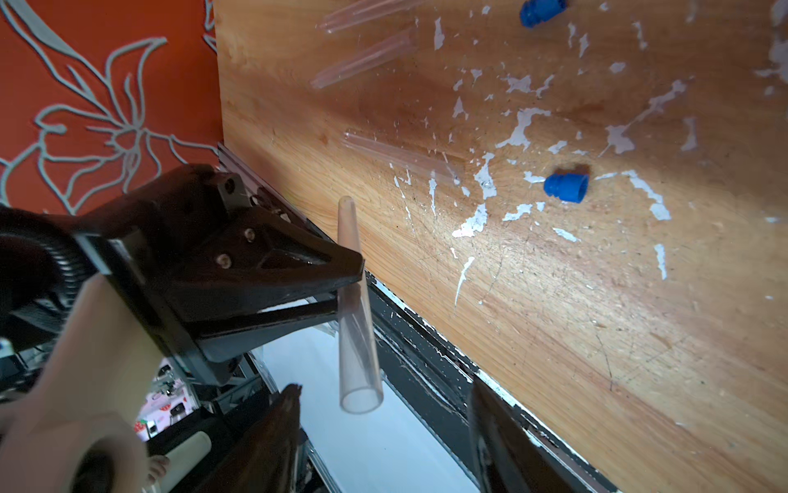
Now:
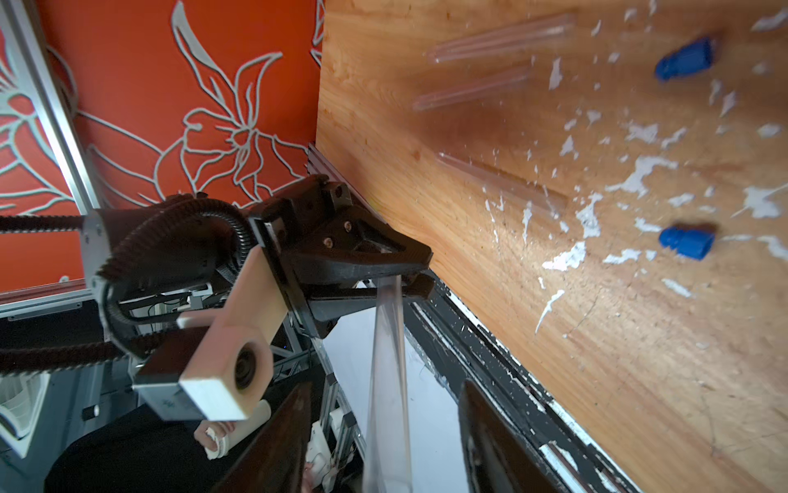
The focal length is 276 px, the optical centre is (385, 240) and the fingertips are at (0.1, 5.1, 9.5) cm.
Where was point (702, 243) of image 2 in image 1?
[578, 185]
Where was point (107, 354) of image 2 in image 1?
out of view
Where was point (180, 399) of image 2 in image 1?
out of view
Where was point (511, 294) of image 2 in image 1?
[429, 270]
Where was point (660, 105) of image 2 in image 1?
[530, 54]
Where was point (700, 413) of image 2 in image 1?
[597, 351]
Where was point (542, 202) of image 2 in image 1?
[444, 170]
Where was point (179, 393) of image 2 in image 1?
out of view
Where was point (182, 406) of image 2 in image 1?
out of view
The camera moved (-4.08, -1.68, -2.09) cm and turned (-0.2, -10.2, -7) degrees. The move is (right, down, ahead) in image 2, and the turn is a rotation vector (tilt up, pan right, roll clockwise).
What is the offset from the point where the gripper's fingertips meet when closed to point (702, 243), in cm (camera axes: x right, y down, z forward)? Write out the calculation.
In image 1: (578, 185)
Lens distortion: small, but non-square pixels can throw off triangulation
Estimated depth ≈ 15.9 cm
Right of the camera = (x - centre x) · depth / focal length = (702 - 385) · 15.9 / 276 = 18.3 cm
Down from the camera = (y - centre y) · depth / focal length = (243 - 240) · 15.9 / 276 = 0.2 cm
From the fingertips = (right, down, depth) - fingertips = (18.3, 0.2, 15.9) - (0.1, 5.1, 9.5) = (18.2, -4.9, 6.4) cm
Would the fingertips close on that exact spot? no
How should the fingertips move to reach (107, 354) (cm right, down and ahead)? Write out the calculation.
In image 1: out of view, so can't triangulate
Estimated depth ≈ 13.5 cm
Right of the camera ≈ -13.6 cm
Down from the camera ≈ 5.2 cm
From the fingertips = (right, down, depth) - fingertips = (-13.6, 5.2, 13.5) - (0.1, 5.1, 9.5) = (-13.7, 0.1, 4.0) cm
Would the fingertips close on that exact spot? no
